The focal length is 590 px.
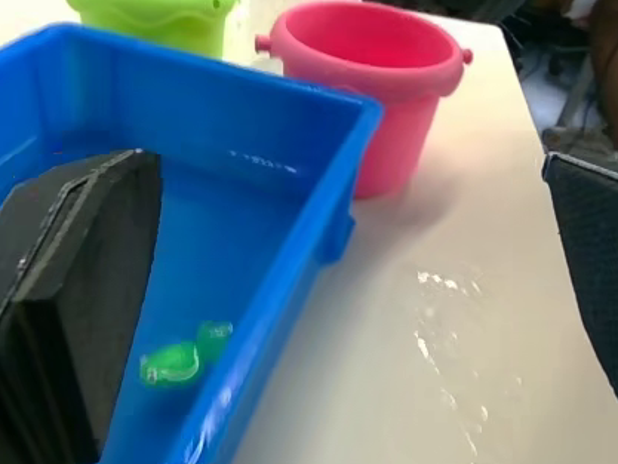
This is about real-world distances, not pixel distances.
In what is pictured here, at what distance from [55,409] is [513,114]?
45.8cm

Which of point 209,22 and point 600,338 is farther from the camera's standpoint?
point 209,22

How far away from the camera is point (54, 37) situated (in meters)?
0.306

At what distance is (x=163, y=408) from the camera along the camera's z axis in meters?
0.214

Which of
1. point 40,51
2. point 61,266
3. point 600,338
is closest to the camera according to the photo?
point 61,266

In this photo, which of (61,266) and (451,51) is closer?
(61,266)

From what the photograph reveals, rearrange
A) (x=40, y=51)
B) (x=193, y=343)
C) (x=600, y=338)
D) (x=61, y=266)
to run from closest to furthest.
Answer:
(x=61, y=266)
(x=600, y=338)
(x=193, y=343)
(x=40, y=51)

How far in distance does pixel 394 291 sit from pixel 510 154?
0.588ft

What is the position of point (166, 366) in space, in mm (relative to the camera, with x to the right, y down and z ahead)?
(-54, 50, 221)

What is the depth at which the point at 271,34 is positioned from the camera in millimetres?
322

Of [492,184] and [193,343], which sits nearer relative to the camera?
[193,343]

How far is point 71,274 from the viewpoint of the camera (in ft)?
0.200

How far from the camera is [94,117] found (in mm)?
337

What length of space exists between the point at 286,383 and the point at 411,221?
13.9 cm

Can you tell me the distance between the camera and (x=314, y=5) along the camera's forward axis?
0.358m

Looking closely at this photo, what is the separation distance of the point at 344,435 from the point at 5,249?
18.6cm

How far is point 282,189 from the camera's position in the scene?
32.1cm

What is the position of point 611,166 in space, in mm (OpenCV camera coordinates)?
(44, -9, 82)

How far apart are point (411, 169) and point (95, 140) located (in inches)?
7.50

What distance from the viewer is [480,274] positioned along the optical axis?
1.021 feet

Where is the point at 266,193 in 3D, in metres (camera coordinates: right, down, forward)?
(-0.024, -0.022, 0.323)

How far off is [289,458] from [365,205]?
170mm

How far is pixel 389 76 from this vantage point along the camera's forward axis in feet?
0.954
